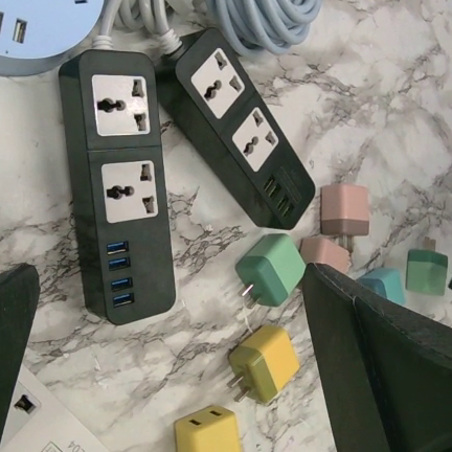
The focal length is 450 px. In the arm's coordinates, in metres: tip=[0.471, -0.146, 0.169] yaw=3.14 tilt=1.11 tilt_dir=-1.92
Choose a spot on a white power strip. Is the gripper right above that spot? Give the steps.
White power strip: pixel (47, 436)
Going straight down, the gripper lands at: (39, 274)
Offset right in the picture ≈ -0.001 m
Offset up in the picture ≈ -0.086 m
Picture right, in the arm's axes = (cos(yaw), sin(yaw)) = (cos(3.14), sin(3.14)) = (-1.000, 0.002)
Picture up, in the arm's axes = (-sin(yaw), cos(yaw)) = (-0.002, -1.000)
Move = offset right × picture right + offset up × picture up = -0.001 × (-1.000, 0.002) + (-0.086) × (-0.002, -1.000) = (0.001, 0.086) m
Target = tip + move = (0.471, -0.146) + (0.001, 0.086) = (0.472, -0.060) m
Length of the move = √(0.001² + 0.086²) = 0.086 m
Lined up (within 0.02 m)? 0.086 ≥ 0.02, so no
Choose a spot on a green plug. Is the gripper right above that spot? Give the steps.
Green plug: pixel (272, 264)
Going straight down, the gripper lands at: (39, 274)
Offset right in the picture ≈ 0.166 m
Offset up in the picture ≈ 0.007 m
Picture right, in the arm's axes = (cos(yaw), sin(yaw)) = (cos(3.14), sin(3.14)) = (-1.000, 0.002)
Picture up, in the arm's axes = (-sin(yaw), cos(yaw)) = (-0.002, -1.000)
Move = offset right × picture right + offset up × picture up = 0.166 × (-1.000, 0.002) + 0.007 × (-0.002, -1.000) = (-0.166, -0.007) m
Target = tip + move = (0.471, -0.146) + (-0.166, -0.007) = (0.305, -0.153) m
Length of the move = √((-0.166)² + (-0.007)²) = 0.166 m
Lined up (within 0.02 m)? 0.166 ≥ 0.02, so no
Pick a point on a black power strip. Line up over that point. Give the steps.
Black power strip: pixel (108, 81)
Going straight down, the gripper lands at: (39, 274)
Offset right in the picture ≈ 0.019 m
Offset up in the picture ≈ 0.108 m
Picture right, in the arm's axes = (cos(yaw), sin(yaw)) = (cos(3.14), sin(3.14)) = (-1.000, 0.002)
Picture up, in the arm's axes = (-sin(yaw), cos(yaw)) = (-0.002, -1.000)
Move = offset right × picture right + offset up × picture up = 0.019 × (-1.000, 0.002) + 0.108 × (-0.002, -1.000) = (-0.019, -0.108) m
Target = tip + move = (0.471, -0.146) + (-0.019, -0.108) = (0.452, -0.254) m
Length of the move = √((-0.019)² + (-0.108)²) = 0.110 m
Lined up already (within 0.02 m)? 0.110 ≥ 0.02, so no
